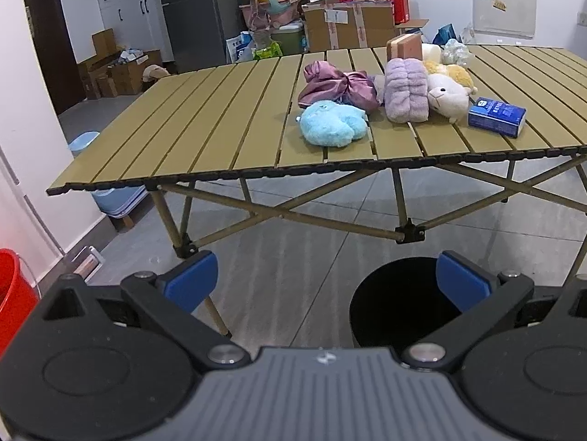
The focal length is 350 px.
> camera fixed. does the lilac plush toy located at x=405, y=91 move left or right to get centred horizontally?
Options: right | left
left
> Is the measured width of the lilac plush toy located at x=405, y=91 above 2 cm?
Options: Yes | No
Yes
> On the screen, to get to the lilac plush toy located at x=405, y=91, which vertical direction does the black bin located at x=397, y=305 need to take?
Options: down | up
up
